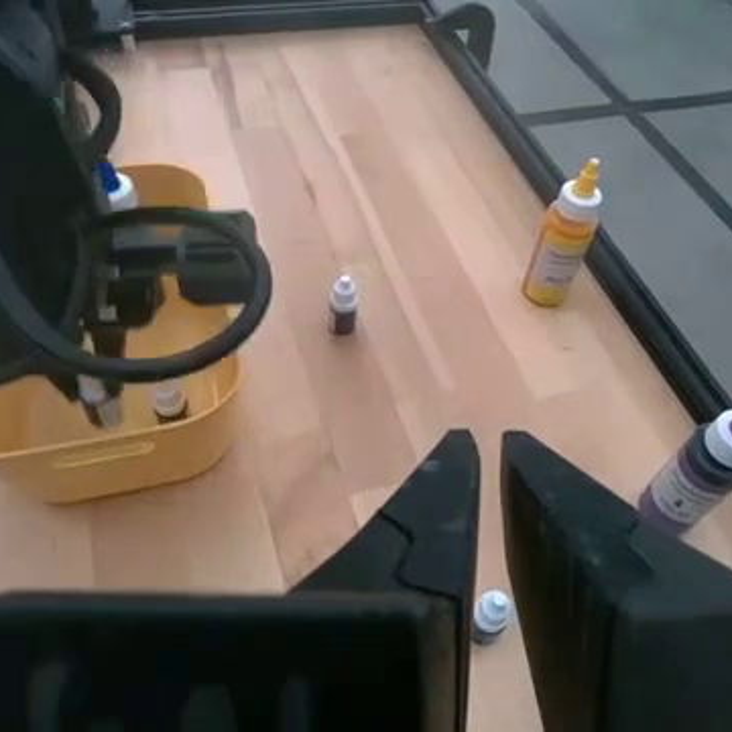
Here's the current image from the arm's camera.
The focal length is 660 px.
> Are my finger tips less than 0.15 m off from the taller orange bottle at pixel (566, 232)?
no
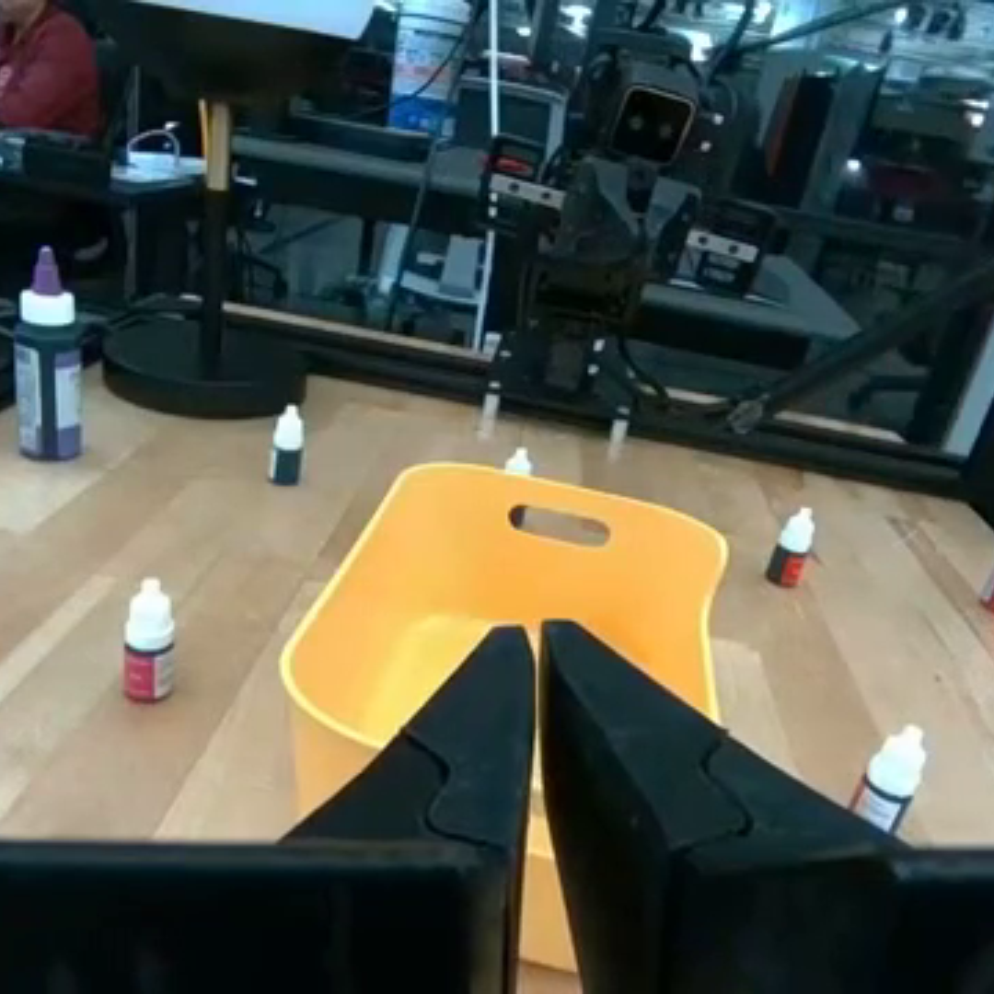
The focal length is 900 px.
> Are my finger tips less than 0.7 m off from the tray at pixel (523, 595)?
yes
